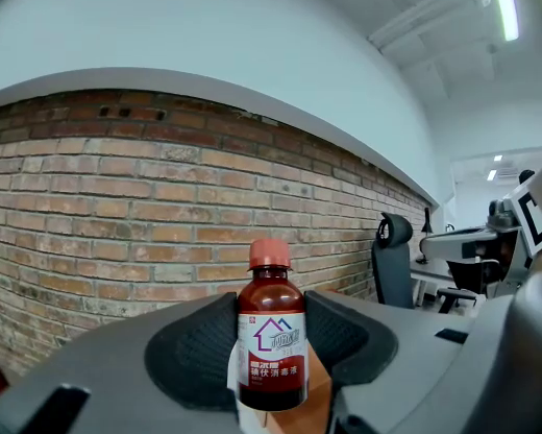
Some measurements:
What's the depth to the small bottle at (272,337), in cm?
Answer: around 7.5 centimetres
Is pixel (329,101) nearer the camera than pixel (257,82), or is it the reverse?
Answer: pixel (257,82)
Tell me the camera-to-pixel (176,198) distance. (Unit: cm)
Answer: around 38.8 centimetres
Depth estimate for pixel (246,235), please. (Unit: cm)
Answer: around 48.0 centimetres
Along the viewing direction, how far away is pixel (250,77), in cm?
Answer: around 32.7 centimetres
